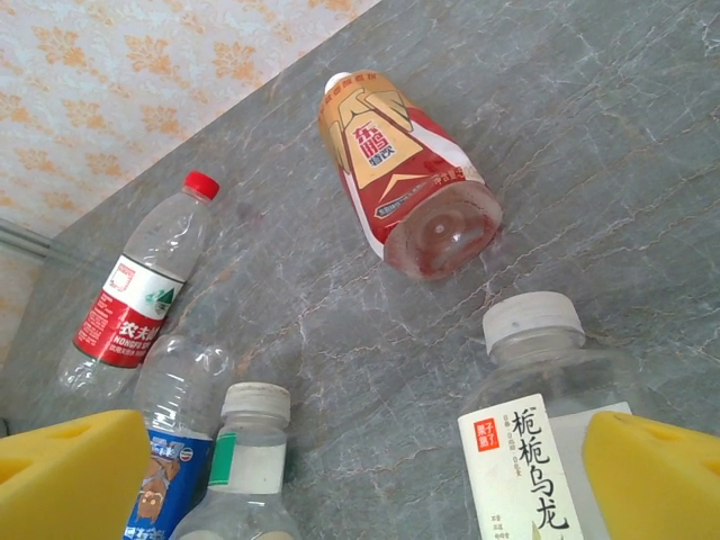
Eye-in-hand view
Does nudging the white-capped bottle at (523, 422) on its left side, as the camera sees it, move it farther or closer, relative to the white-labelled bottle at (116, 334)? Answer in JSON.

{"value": "farther"}

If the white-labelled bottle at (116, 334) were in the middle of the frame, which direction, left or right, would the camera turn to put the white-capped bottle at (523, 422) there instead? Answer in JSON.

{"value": "right"}

